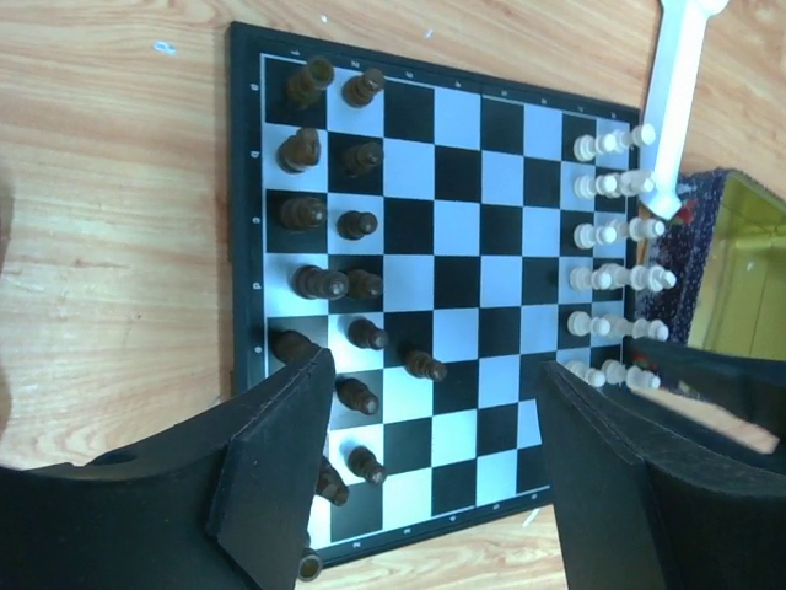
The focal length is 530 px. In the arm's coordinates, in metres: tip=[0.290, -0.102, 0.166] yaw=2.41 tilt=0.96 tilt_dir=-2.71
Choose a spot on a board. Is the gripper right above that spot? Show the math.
Board: pixel (470, 251)
Going straight down, the gripper lands at: (302, 328)
Gap right in the picture ≈ 0.102 m
Gap up in the picture ≈ 0.044 m
Picture right, in the arm's axes = (cos(yaw), sin(yaw)) = (cos(2.41), sin(2.41)) = (-0.744, 0.668)
Picture up, in the arm's axes = (-sin(yaw), cos(yaw)) = (-0.668, -0.744)
Move = gap right × picture right + gap up × picture up = 0.102 × (-0.744, 0.668) + 0.044 × (-0.668, -0.744) = (-0.105, 0.035) m
Target = tip + move = (0.290, -0.102) + (-0.105, 0.035) = (0.185, -0.067) m
Length of the move = √((-0.105)² + 0.035²) = 0.111 m
Lined up (within 0.02 m)? 0.111 ≥ 0.02, so no
